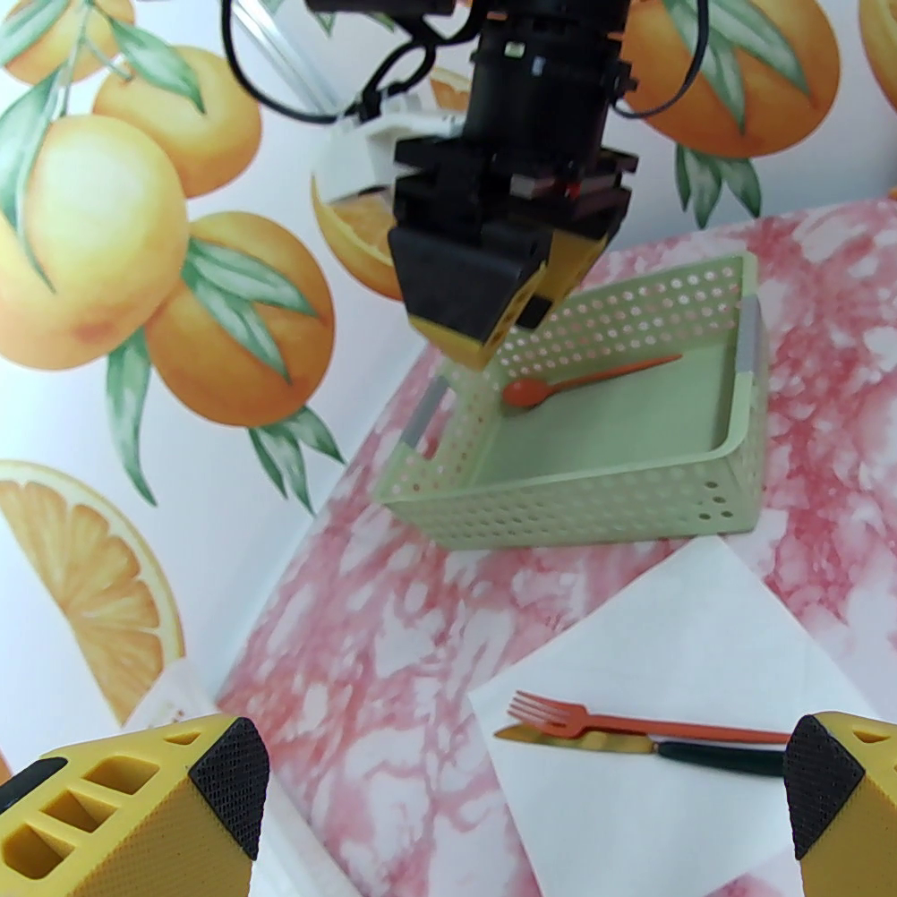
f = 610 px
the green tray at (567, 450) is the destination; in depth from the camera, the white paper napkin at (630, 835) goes farther
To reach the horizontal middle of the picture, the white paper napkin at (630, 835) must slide left.
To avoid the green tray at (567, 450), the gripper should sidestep left.
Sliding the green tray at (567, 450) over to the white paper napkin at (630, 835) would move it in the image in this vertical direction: down.
